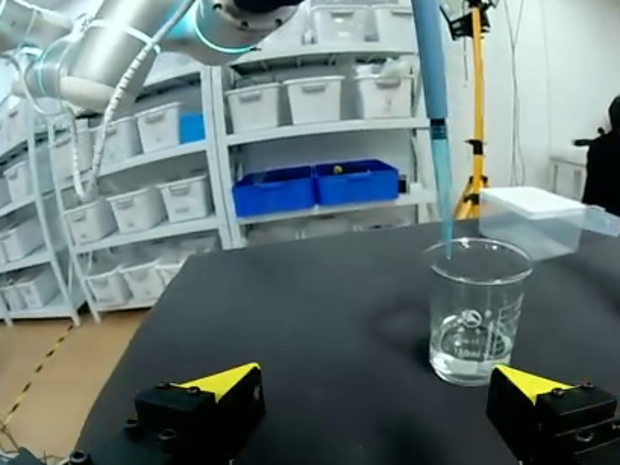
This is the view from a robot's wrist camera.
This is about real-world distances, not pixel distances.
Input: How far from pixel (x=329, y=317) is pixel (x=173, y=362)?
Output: around 14.6 cm
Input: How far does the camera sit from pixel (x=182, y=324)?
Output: around 29.8 cm
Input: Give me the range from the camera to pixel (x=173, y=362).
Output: around 24.0 cm
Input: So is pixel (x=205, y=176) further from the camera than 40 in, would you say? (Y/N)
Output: Y
